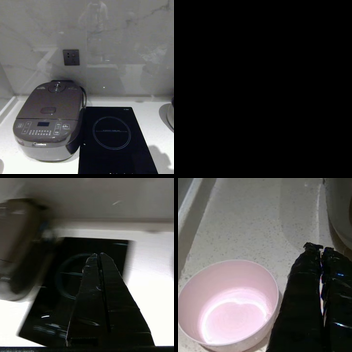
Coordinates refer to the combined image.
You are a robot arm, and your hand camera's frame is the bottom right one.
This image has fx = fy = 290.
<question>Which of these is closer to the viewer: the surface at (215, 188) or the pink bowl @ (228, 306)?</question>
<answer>The pink bowl @ (228, 306)</answer>
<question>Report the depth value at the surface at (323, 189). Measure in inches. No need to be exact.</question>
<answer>Approx. 20 inches</answer>
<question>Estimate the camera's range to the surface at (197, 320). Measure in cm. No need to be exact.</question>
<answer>Approx. 36 centimeters</answer>
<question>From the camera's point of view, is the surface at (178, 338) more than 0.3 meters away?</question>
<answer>Yes</answer>
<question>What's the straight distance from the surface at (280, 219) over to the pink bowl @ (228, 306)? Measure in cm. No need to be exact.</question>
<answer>Approx. 18 centimeters</answer>
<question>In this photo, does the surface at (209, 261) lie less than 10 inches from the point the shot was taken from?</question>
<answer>No</answer>
